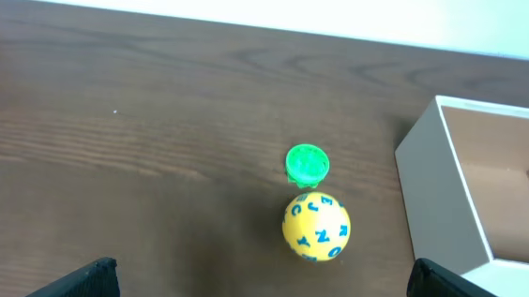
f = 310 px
Relative to the jaws, the side-to-side position of the blue-lettered yellow ball at (316,223) is 0.05 meters right.
The fingertips would draw level with the blue-lettered yellow ball at (316,223) after a forward move of 0.15 meters.
